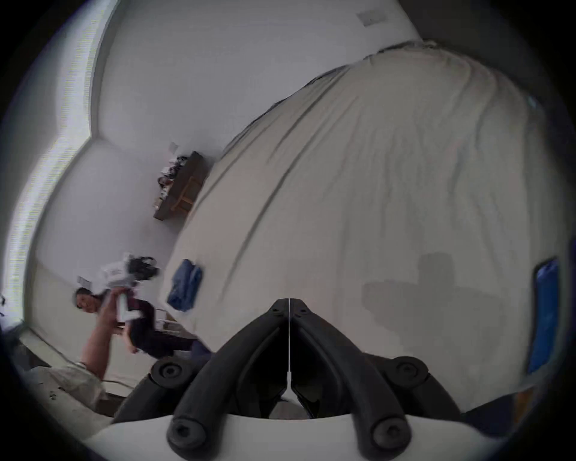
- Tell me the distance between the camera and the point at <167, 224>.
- 2.04 m
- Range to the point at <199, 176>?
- 1.72 m
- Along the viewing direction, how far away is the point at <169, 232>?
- 2.04 m
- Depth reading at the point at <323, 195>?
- 0.36 m
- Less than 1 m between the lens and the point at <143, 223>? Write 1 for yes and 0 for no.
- 0
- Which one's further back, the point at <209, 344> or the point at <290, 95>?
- the point at <290, 95>
